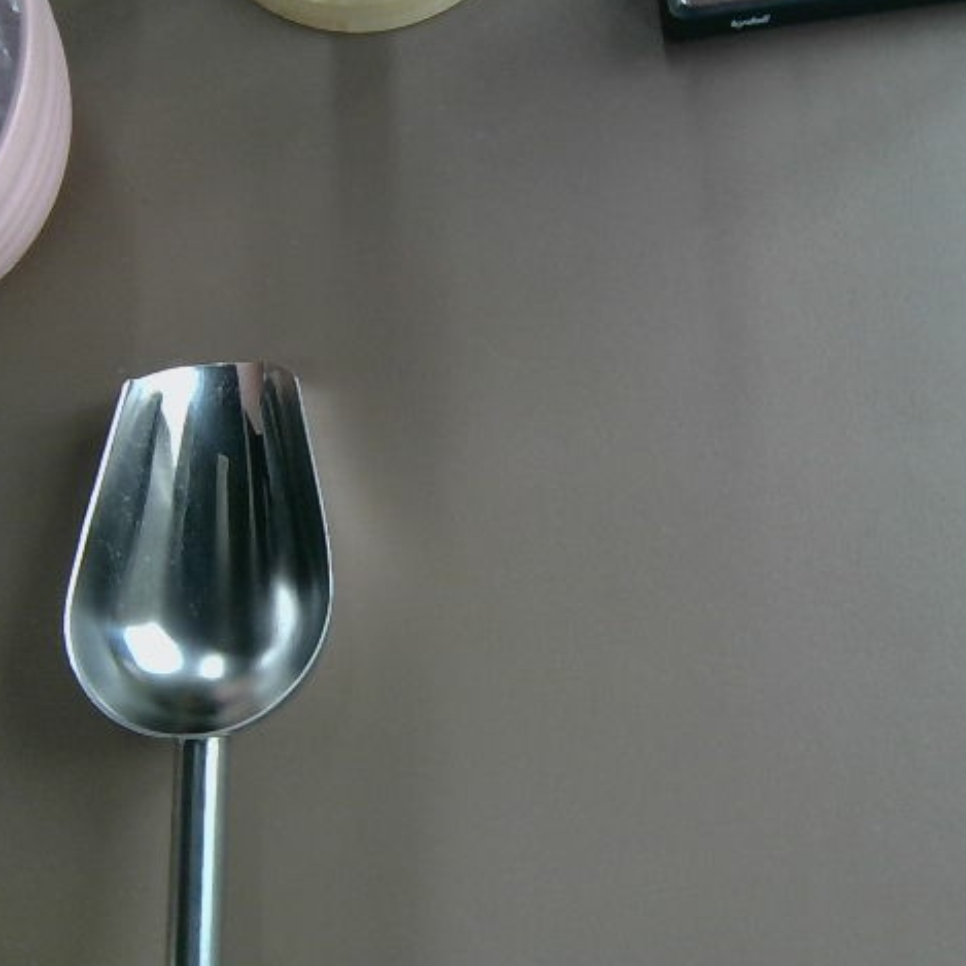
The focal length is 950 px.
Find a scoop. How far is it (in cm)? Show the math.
Position in the image: (200, 579)
Edges: (64, 625), (296, 683)
Apparent size = √((296 - 64)² + (683 - 625)²) = 239 px
Actual size ≈ 8.8 cm
Depth = focal length · actual size / apparent size = 950 · 8.8 / 239 = 35.0 cm
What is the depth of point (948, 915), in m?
0.36
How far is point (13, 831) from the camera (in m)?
0.38
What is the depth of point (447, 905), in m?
0.37
